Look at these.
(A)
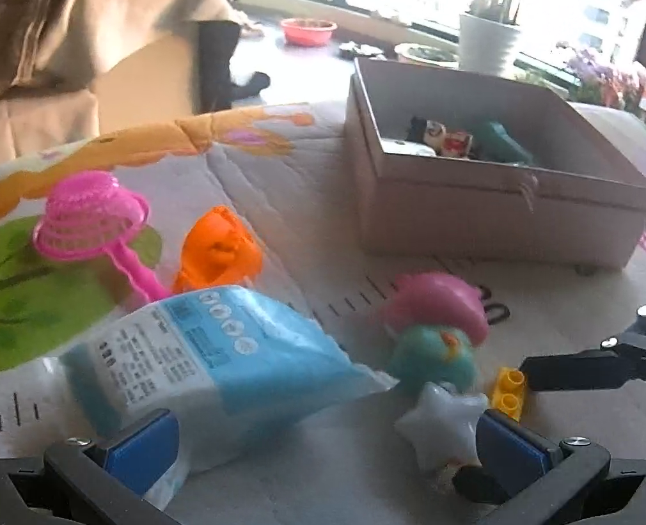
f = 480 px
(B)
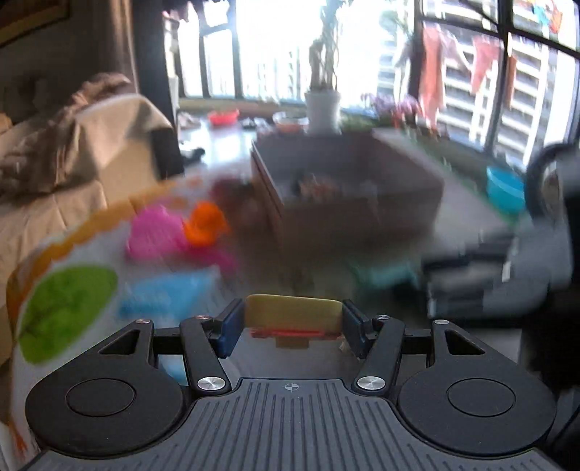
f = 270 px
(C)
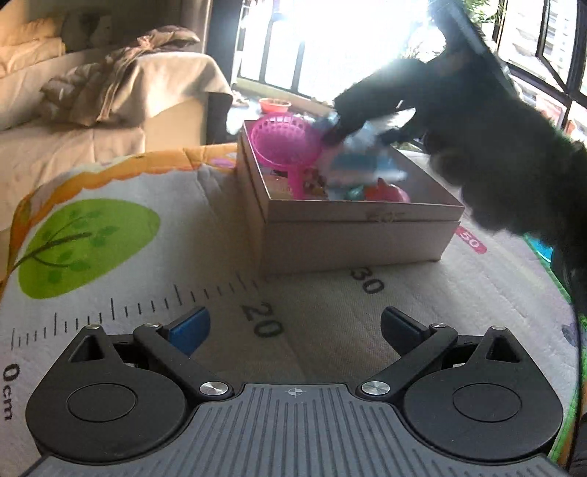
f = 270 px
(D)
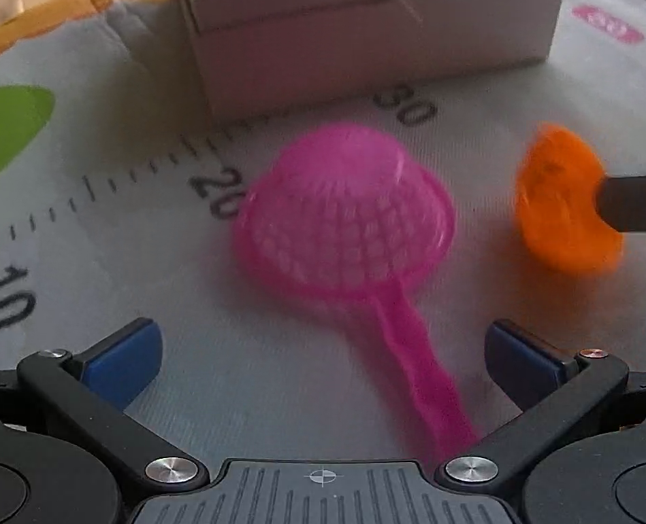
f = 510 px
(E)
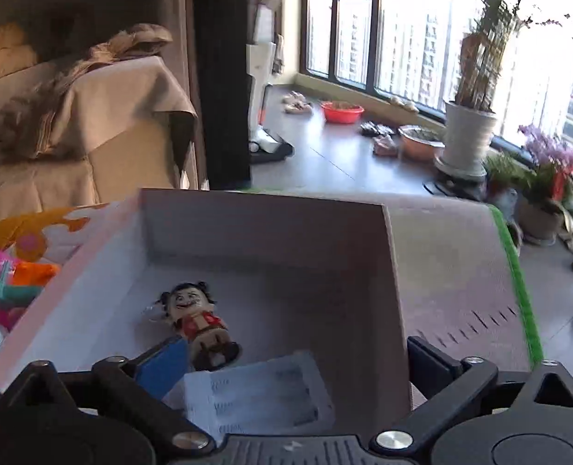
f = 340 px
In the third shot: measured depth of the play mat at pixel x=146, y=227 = 9.1 in
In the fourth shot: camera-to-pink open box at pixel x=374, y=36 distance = 8.5 in
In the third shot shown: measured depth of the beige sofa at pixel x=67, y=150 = 21.5 in
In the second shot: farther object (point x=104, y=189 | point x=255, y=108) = point x=255, y=108
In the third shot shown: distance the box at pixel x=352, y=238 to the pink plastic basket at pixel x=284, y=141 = 4.9 in
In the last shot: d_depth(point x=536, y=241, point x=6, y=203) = 22.1 in
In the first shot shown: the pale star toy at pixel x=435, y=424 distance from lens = 7.1 in
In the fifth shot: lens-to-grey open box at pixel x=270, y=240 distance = 10.6 in
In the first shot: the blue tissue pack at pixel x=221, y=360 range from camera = 6.4 in
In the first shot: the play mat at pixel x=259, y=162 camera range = 14.5 in
